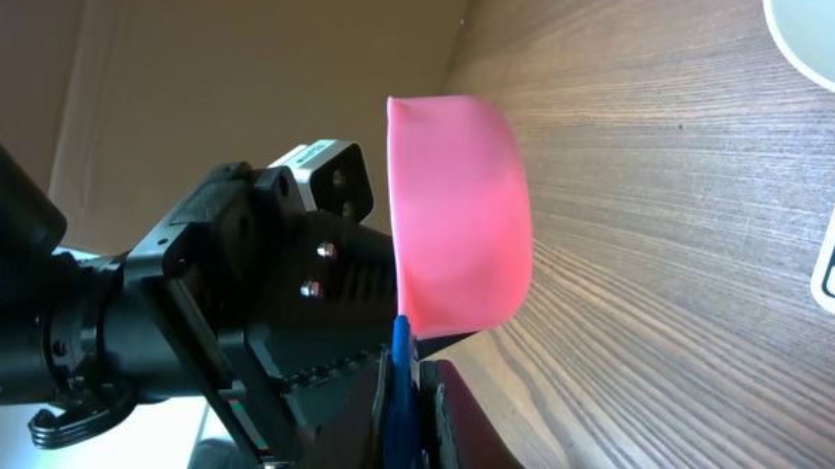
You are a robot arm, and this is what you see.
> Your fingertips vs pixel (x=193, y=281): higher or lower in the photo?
lower
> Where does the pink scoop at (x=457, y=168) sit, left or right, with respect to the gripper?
right
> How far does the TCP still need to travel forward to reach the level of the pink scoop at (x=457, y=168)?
3.3 cm
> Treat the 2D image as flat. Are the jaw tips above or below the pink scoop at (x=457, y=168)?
below
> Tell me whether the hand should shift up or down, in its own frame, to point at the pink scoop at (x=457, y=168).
up
